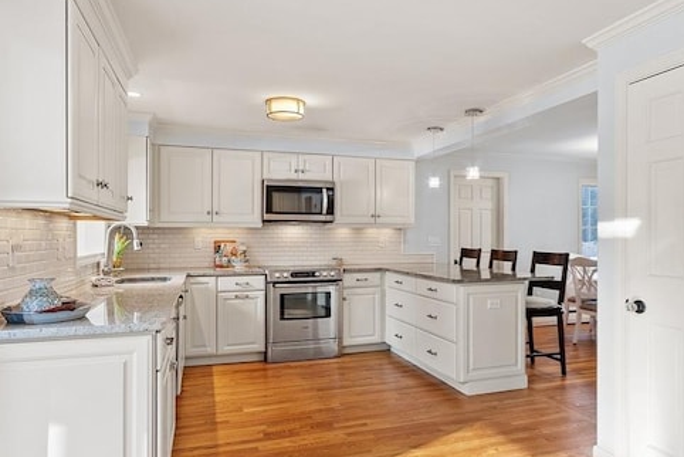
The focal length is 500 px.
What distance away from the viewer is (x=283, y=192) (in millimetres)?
5270

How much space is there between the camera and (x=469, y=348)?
3.84 m

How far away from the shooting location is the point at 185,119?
4834 mm

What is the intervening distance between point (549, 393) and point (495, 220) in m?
3.21

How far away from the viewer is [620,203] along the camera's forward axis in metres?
2.53

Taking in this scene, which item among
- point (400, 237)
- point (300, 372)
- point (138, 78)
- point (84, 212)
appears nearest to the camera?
point (84, 212)

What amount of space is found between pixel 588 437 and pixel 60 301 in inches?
116

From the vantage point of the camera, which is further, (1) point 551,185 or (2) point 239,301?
(1) point 551,185

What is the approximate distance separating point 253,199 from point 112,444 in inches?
137

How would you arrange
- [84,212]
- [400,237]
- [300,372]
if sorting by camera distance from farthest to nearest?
[400,237], [300,372], [84,212]

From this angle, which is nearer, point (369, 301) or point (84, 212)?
point (84, 212)

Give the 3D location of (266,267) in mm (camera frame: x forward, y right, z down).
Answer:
(5524, -818, 426)

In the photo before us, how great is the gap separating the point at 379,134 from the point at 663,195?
3.40 metres

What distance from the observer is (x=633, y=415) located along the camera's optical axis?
8.04 feet

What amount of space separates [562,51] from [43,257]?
124 inches

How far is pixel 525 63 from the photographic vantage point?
3137 millimetres

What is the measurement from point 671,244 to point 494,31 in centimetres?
141

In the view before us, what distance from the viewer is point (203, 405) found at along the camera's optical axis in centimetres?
370

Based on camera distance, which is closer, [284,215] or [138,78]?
[138,78]

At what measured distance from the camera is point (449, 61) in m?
3.16

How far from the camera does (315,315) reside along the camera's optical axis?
5.09 meters

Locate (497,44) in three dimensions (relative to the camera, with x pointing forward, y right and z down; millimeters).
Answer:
(2854, 896, -1056)

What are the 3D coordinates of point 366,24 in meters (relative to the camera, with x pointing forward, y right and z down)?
(2.63, 0.13, -1.06)
